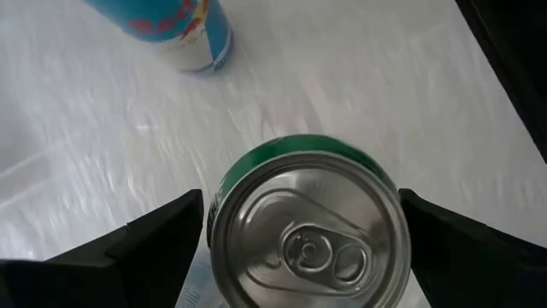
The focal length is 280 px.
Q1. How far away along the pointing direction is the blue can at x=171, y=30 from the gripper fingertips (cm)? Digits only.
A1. 4.8

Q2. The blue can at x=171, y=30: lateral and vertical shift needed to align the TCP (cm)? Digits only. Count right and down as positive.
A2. [-6.0, -6.7]

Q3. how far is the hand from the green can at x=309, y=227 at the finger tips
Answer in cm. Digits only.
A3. 3.1

